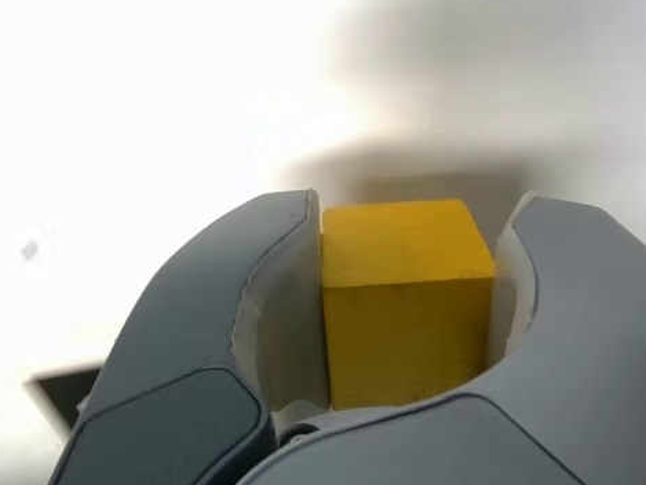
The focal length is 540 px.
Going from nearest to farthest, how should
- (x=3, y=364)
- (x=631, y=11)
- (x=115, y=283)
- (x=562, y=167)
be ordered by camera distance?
(x=631, y=11) < (x=562, y=167) < (x=115, y=283) < (x=3, y=364)

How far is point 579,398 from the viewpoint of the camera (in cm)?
6.1

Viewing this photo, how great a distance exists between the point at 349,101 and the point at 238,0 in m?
0.046

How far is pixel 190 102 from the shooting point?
0.593 feet

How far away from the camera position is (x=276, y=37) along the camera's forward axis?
0.170 metres

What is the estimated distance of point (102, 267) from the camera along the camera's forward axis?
0.700 ft

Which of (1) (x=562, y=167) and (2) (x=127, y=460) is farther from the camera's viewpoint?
(1) (x=562, y=167)

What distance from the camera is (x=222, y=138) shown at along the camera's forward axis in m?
0.187

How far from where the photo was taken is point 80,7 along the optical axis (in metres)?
0.167

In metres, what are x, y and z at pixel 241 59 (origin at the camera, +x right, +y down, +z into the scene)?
(-0.026, -0.059, 0.174)

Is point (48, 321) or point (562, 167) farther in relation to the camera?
point (48, 321)

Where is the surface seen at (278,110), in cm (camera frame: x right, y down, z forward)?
(-1.5, -4.4, 18.1)

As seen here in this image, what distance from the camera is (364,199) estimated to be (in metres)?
0.196

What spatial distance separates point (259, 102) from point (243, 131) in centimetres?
1.2

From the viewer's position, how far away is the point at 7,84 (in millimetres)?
179

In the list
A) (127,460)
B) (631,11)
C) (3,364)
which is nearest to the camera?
(127,460)

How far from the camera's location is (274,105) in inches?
7.11

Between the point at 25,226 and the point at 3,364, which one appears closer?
the point at 25,226

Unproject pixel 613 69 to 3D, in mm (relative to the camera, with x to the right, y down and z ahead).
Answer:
(93, -55, 172)

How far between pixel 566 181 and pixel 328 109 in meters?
0.088

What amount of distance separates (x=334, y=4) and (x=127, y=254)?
120 mm

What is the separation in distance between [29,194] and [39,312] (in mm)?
55

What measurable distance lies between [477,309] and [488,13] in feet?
0.328
